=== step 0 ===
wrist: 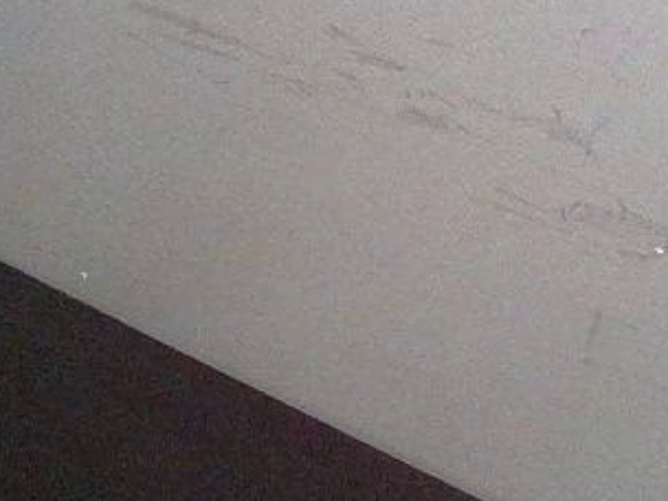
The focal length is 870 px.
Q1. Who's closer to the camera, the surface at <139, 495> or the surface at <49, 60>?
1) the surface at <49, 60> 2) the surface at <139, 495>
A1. 2

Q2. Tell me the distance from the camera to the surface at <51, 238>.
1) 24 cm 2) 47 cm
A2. 2

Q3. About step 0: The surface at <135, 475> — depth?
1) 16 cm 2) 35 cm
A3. 2

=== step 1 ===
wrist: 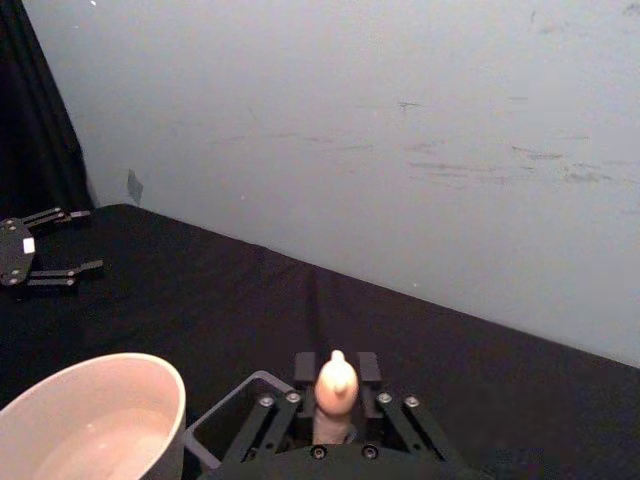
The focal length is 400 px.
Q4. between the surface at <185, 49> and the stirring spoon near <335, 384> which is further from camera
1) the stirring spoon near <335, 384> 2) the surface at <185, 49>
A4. 2

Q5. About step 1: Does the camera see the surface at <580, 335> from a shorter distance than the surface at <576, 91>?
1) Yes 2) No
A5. 2

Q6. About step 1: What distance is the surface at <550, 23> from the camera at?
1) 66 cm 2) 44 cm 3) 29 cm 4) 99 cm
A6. 3

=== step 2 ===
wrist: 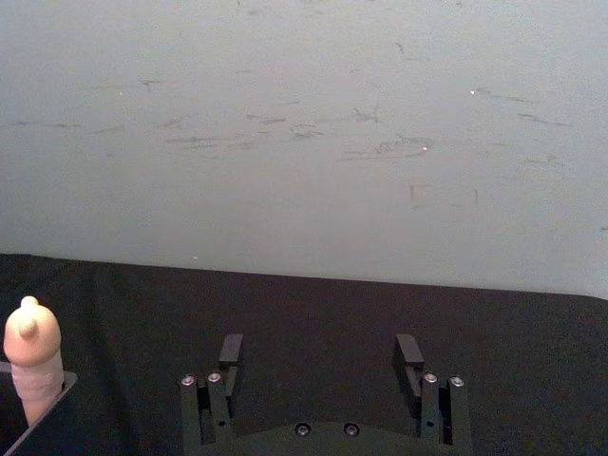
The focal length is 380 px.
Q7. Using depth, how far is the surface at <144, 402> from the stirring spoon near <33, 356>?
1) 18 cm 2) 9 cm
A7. 1

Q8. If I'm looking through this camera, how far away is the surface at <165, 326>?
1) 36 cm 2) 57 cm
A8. 1

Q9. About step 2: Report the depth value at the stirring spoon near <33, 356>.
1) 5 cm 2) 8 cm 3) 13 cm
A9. 3

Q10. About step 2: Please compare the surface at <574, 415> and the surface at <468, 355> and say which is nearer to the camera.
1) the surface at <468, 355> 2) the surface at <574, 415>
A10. 2

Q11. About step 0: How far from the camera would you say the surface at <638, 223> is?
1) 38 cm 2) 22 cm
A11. 1

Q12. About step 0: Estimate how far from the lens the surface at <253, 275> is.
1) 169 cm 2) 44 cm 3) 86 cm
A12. 2

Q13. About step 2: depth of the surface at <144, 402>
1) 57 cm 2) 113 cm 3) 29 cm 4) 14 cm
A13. 3

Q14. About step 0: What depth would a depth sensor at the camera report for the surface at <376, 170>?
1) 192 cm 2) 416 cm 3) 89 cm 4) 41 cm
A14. 4

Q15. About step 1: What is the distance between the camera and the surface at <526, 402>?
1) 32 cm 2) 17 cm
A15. 1

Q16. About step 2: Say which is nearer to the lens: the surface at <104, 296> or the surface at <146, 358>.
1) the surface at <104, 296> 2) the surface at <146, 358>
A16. 2

